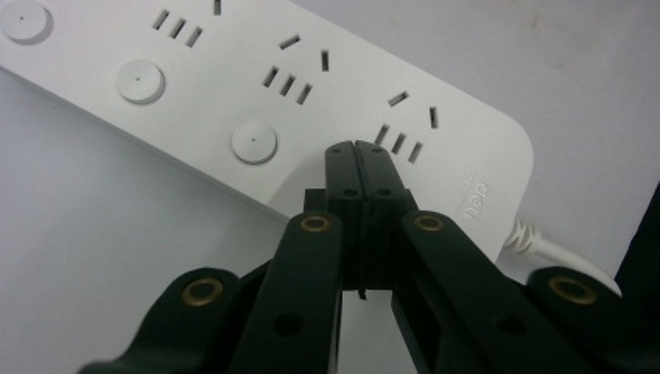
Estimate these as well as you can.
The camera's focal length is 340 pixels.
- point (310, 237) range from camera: 7 centimeters
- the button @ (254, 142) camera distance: 11 centimeters
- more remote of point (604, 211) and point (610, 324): point (604, 211)
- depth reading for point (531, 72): 16 centimeters
